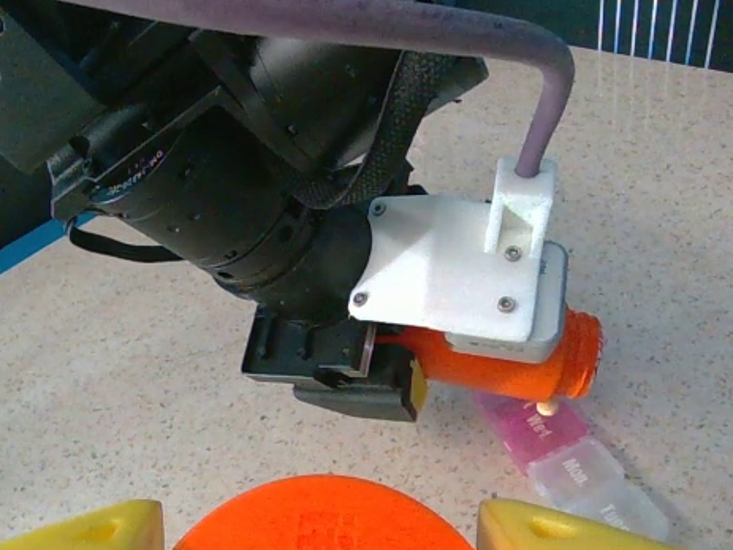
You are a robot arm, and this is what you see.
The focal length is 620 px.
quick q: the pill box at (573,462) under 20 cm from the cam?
No.
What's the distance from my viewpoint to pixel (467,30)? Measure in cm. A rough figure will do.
12 cm.
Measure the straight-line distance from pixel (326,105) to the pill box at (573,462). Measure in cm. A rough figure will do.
23 cm.
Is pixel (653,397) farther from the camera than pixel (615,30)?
No.
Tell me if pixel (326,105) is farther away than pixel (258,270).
No.
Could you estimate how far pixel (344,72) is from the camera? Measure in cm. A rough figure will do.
17 cm.
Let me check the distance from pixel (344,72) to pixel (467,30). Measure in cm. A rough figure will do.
6 cm.
